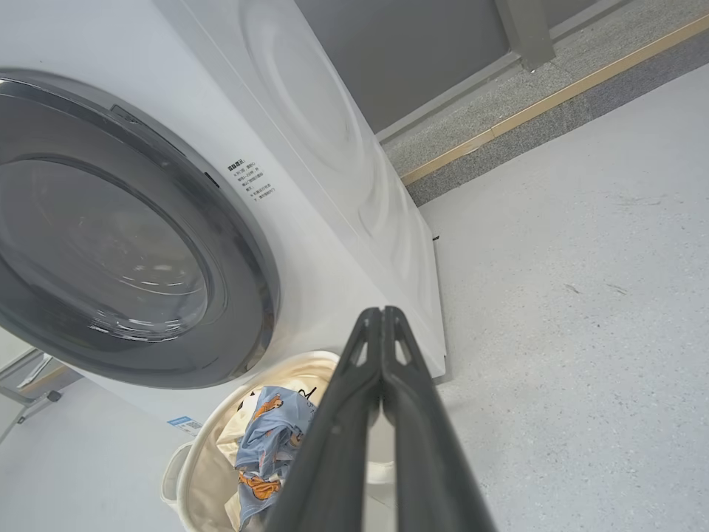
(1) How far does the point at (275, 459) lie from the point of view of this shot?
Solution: It's roughly 460 mm from the lens.
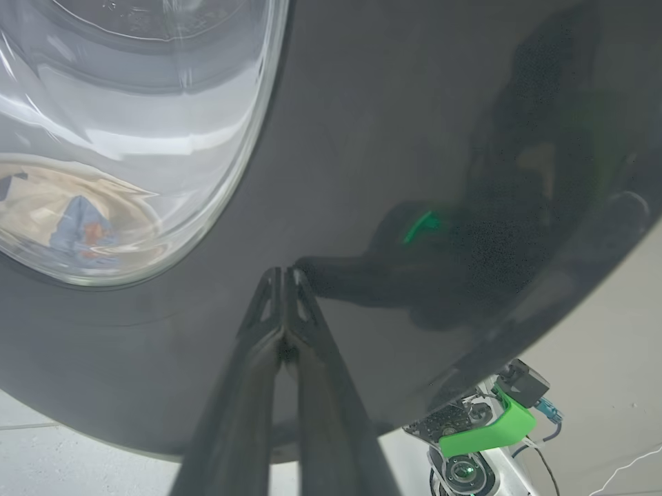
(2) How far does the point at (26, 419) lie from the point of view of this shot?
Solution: It's roughly 428 mm from the lens.
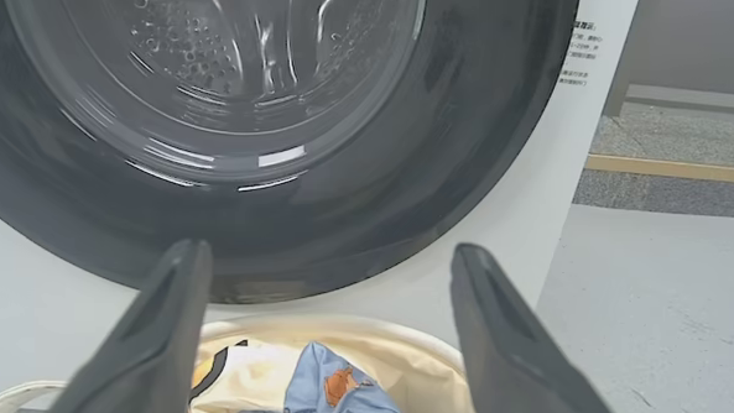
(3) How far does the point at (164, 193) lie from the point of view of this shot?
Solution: It's roughly 494 mm from the lens.
